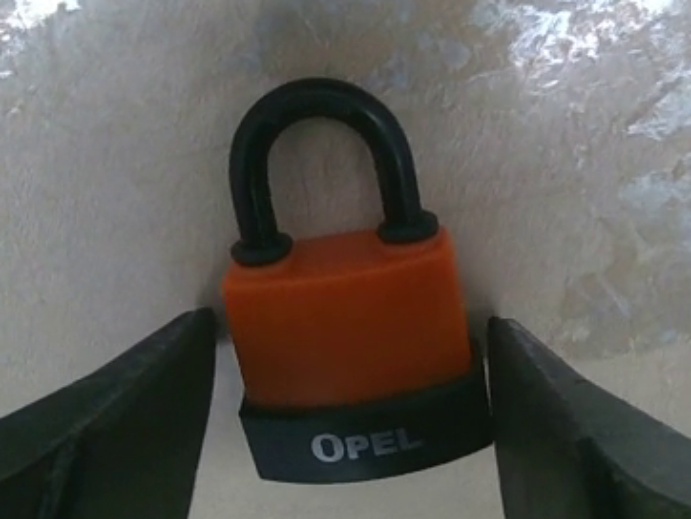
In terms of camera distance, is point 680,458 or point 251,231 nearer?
point 680,458

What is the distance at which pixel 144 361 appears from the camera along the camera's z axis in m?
0.11

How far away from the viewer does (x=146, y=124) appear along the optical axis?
0.441 ft

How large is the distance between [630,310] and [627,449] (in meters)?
0.08

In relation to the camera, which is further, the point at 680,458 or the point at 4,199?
the point at 4,199

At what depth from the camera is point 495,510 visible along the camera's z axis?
0.18 m

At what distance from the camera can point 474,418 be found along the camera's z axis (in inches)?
5.35

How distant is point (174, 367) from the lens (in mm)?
120

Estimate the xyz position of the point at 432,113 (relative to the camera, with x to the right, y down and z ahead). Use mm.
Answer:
(16, -26, 132)

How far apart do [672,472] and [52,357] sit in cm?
12.6

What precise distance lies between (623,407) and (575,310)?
0.188 ft

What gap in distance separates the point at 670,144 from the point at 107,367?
4.10 inches

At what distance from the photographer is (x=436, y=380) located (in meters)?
0.14

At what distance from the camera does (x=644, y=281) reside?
0.15 metres

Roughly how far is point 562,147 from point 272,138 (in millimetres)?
53

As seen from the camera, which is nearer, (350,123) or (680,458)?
(680,458)

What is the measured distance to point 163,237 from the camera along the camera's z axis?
0.14 meters

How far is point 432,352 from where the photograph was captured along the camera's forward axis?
0.436 feet

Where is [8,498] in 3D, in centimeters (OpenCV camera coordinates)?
(-3.0, 2.1, 6.9)

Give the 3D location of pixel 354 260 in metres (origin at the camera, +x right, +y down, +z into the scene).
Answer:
(0.002, 0.000, 0.132)

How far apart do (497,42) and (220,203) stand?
0.192 ft
